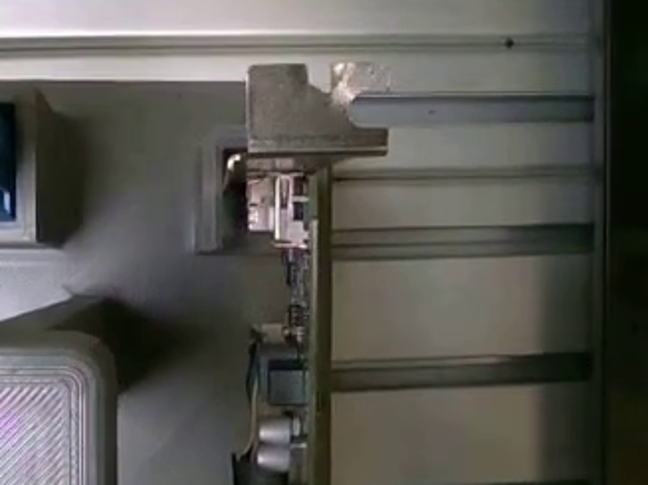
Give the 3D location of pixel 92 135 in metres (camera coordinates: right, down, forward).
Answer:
(-0.066, -0.031, 0.219)

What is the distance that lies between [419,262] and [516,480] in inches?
2.92

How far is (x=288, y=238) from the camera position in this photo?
150 millimetres

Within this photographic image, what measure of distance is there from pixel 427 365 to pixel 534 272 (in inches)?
1.71

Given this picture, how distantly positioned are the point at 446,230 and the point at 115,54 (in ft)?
0.367

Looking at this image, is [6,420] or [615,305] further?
[615,305]

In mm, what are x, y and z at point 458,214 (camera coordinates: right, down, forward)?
(40, -8, 246)

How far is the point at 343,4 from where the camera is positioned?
0.789ft

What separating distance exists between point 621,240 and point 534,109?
4.8cm

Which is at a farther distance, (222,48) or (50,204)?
(222,48)

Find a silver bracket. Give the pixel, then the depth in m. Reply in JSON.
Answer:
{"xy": [304, 117], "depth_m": 0.106}

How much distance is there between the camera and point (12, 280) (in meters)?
0.212

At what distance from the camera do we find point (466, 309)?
245 millimetres

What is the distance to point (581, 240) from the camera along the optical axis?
0.829ft

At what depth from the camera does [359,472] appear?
237mm

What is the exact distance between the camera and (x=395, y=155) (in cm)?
24.2

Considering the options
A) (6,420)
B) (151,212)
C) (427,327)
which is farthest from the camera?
(427,327)

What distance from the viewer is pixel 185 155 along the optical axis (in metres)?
0.223
